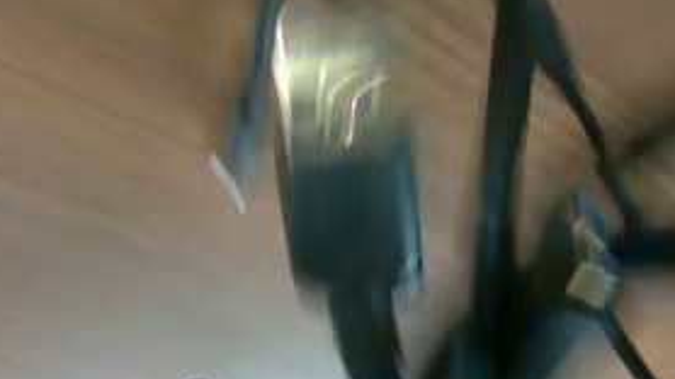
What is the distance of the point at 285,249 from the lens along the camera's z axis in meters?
0.320

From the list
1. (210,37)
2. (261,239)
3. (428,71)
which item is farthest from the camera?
(428,71)

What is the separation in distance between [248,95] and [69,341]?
0.110 metres

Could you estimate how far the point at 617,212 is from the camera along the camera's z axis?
0.408 metres

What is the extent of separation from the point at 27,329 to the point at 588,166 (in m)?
0.266

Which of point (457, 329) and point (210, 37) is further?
point (457, 329)

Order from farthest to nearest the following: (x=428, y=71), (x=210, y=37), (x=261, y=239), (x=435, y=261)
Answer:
(x=435, y=261) > (x=428, y=71) > (x=261, y=239) > (x=210, y=37)

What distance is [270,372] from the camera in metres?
0.329

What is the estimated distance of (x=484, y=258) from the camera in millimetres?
372

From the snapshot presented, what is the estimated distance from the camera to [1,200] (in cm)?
26.4

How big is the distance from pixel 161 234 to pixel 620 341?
0.871 feet

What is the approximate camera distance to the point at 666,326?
0.447m

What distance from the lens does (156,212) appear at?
291mm

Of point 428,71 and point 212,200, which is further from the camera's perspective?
point 428,71

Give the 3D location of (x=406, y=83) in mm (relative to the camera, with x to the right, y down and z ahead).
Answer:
(29, -45, 330)

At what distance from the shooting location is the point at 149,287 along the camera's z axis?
296 millimetres

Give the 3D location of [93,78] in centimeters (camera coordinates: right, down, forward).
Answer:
(-8.4, -3.8, 27.0)

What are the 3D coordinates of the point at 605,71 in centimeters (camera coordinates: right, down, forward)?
(13.2, -5.8, 38.4)

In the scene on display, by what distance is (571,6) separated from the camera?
0.365 m

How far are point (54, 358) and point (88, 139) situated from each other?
0.262 feet

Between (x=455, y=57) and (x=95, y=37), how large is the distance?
152 mm

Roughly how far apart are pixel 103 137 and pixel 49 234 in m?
0.038
